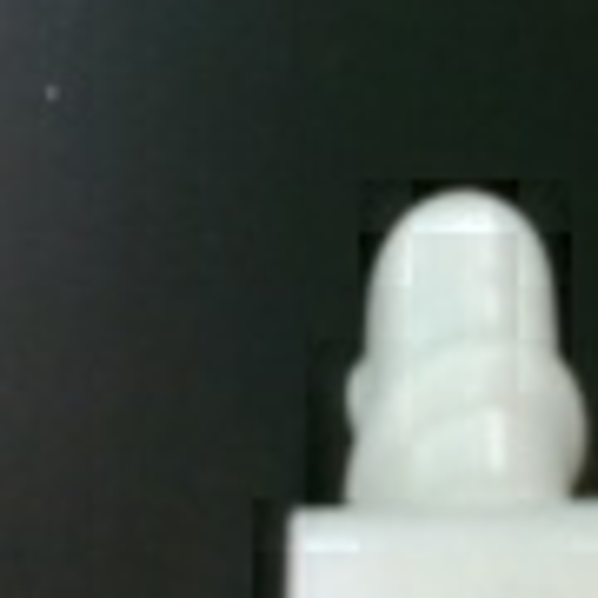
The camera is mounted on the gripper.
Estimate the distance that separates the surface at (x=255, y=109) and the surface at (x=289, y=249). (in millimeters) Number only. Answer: 16
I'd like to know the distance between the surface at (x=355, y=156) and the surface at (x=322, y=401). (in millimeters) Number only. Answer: 24
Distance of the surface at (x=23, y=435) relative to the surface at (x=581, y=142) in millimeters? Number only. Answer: 76
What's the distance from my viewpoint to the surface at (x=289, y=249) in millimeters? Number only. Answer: 140
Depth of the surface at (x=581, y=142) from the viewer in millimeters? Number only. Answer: 142
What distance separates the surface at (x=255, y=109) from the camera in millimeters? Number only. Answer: 150
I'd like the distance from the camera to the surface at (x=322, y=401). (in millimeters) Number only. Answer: 130
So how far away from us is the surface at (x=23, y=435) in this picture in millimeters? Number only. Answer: 132
